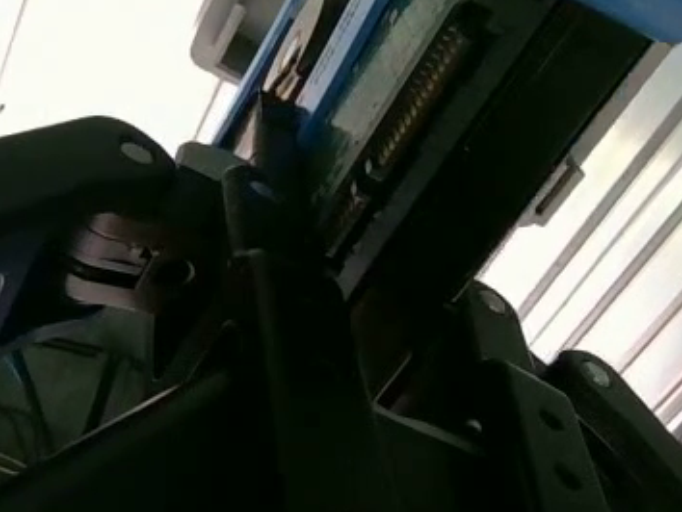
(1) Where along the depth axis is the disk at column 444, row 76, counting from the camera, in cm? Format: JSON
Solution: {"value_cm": 10.5}
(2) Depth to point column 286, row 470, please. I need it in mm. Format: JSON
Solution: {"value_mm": 69}
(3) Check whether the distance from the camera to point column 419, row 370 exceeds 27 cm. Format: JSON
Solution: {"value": false}
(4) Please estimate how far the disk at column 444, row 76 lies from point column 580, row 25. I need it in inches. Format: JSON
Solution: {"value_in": 0.7}
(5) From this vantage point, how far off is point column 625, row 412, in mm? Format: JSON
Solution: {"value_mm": 116}
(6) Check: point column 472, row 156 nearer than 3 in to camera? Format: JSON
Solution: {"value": false}
